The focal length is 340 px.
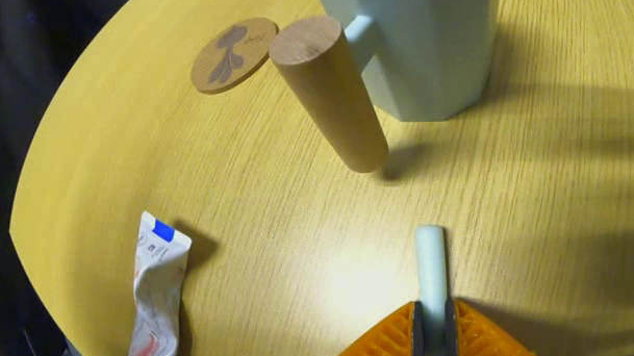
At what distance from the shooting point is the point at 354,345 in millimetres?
103

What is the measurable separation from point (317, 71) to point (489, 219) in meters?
0.11

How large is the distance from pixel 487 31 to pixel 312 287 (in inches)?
6.23

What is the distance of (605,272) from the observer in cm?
10.4

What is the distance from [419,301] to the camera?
0.13 metres

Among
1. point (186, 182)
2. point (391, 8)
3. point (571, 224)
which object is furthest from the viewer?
point (186, 182)

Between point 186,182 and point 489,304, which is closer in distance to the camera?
point 489,304

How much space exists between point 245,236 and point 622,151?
0.703 feet

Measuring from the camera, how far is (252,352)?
0.16 metres

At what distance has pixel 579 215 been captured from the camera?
0.12m

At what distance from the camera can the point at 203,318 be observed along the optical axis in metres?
0.18

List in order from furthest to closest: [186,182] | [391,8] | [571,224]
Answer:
[186,182]
[571,224]
[391,8]

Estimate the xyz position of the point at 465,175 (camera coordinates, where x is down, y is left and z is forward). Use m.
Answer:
(-0.001, -0.072, 0.150)

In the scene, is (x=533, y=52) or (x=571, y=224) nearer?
(x=571, y=224)

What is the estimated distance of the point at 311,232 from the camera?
0.565 feet

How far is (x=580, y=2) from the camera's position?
15.5 cm

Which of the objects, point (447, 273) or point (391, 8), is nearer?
point (391, 8)

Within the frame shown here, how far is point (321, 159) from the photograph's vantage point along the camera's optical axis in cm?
18.5

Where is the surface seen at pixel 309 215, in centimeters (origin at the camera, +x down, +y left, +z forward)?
(2.2, 0.4, 17.6)

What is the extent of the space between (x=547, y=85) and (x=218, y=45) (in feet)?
0.84

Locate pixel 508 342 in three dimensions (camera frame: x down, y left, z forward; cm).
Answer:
(6.4, -5.8, 8.5)

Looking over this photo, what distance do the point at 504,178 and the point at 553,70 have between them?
0.282 feet
